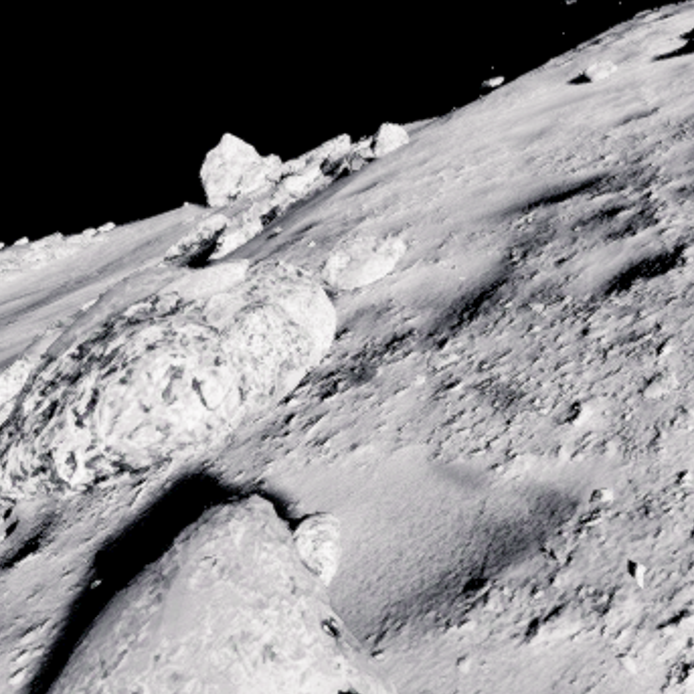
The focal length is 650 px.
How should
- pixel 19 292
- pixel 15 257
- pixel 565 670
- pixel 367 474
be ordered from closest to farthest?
pixel 565 670 < pixel 367 474 < pixel 19 292 < pixel 15 257

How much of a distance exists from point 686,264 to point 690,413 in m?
1.53

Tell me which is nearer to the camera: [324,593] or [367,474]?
[324,593]

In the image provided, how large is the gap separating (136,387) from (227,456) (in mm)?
1041

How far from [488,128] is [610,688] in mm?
8743

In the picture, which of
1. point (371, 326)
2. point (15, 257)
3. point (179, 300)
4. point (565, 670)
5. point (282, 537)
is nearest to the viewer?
point (565, 670)

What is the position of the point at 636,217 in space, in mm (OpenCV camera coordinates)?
(2181, -972, 4641)

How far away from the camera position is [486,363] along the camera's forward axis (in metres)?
3.61

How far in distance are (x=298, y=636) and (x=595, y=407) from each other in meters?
1.66

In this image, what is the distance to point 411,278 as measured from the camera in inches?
202

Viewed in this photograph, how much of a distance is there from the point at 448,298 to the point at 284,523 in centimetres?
266

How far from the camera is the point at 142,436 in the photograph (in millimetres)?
3006

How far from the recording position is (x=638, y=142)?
245 inches

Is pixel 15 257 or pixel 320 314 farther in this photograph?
pixel 15 257

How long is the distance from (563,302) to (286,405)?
6.13 feet

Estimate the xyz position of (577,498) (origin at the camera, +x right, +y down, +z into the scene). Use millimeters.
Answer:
(877, 573, 2334)

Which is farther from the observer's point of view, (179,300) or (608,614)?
(179,300)

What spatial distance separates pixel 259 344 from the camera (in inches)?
130

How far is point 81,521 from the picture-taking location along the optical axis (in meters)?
3.96

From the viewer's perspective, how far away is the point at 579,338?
11.1ft

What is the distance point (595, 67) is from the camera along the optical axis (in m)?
10.1

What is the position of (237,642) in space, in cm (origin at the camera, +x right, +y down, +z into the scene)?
(-30, 84, 188)

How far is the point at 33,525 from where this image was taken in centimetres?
411
